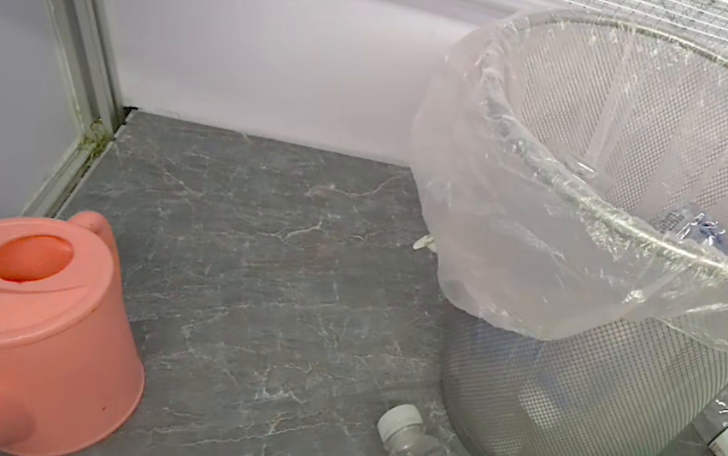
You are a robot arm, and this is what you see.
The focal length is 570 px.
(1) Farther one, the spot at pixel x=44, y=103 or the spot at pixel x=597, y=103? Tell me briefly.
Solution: the spot at pixel x=44, y=103
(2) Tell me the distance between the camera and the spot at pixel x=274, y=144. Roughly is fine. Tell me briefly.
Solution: Looks like 73 cm.
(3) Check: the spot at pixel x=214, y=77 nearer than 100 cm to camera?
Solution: Yes
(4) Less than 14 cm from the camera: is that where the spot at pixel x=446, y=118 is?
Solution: No
